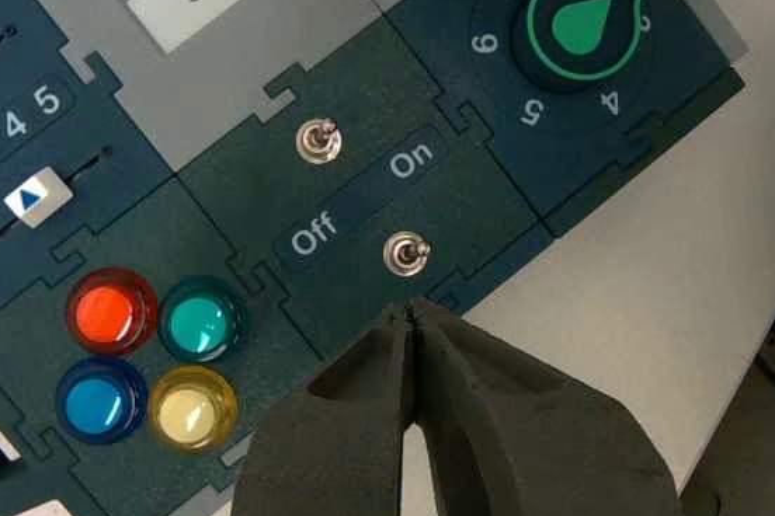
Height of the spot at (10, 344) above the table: 85 mm.
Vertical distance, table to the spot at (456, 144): 85 mm.
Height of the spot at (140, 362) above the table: 84 mm.
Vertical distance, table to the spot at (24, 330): 85 mm.
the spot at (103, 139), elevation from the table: 84 mm.
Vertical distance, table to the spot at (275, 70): 84 mm.
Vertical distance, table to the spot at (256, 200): 85 mm.
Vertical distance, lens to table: 316 mm.
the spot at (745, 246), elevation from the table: 0 mm.
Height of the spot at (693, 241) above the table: 0 mm.
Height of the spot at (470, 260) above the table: 85 mm.
